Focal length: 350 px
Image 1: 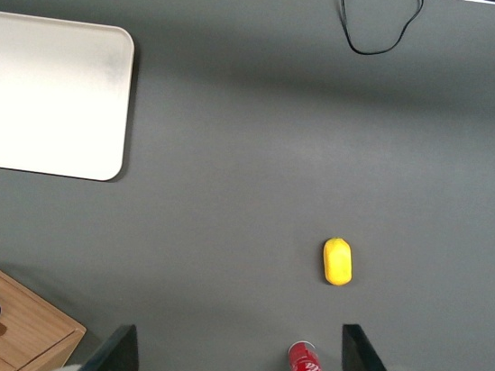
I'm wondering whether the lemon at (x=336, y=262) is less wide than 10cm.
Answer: Yep.
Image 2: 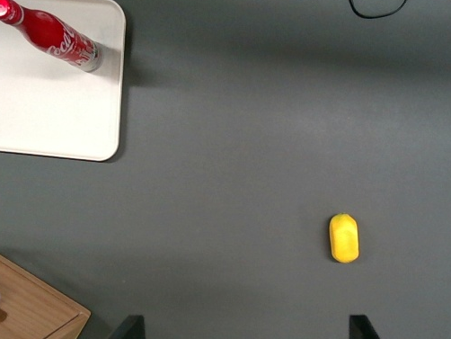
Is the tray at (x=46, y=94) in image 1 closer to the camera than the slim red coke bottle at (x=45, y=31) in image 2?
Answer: Nope.
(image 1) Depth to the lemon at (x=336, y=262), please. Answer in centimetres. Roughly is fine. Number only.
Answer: 59
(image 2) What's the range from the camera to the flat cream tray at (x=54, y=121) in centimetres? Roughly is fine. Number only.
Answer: 60
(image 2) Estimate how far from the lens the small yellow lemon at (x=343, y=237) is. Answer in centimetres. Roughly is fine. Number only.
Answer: 56
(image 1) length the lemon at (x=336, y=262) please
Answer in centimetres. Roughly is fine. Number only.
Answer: 8
